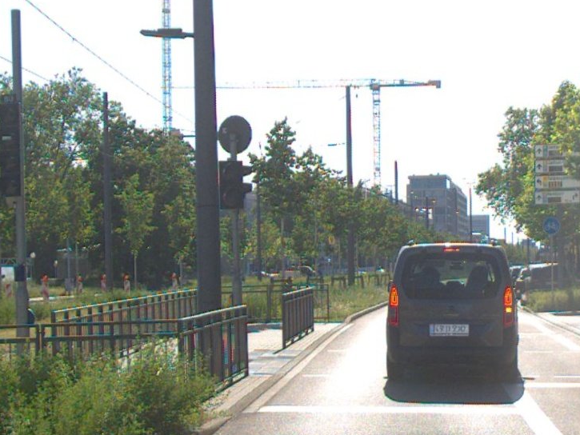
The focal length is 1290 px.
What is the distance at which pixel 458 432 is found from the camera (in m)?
11.9

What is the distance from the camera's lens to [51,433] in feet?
27.8

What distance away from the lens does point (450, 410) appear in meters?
13.7

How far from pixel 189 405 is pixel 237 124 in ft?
32.9

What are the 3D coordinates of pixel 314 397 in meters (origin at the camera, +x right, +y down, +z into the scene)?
(0.28, 2.00, 14.99)

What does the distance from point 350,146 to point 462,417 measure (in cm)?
4973

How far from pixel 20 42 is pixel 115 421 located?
7190mm

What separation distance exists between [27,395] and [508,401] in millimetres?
6365

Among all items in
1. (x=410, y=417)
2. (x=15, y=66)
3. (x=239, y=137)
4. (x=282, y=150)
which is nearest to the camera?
(x=410, y=417)

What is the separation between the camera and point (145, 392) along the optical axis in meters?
10.3

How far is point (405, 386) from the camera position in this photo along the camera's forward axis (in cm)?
1639

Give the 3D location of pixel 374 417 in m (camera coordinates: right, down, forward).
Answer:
(0.86, 1.94, 13.13)

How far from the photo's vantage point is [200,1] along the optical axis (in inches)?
705

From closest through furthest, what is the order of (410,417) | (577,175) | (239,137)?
(410,417), (239,137), (577,175)

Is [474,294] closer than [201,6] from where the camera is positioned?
Yes

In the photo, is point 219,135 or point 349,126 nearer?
point 219,135

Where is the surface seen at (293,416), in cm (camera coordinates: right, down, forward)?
(3, 194, 1326)

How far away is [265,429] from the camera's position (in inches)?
482

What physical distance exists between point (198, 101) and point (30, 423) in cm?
973

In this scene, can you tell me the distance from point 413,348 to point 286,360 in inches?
179

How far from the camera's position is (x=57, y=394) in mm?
10295

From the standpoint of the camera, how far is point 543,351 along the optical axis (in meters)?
22.8
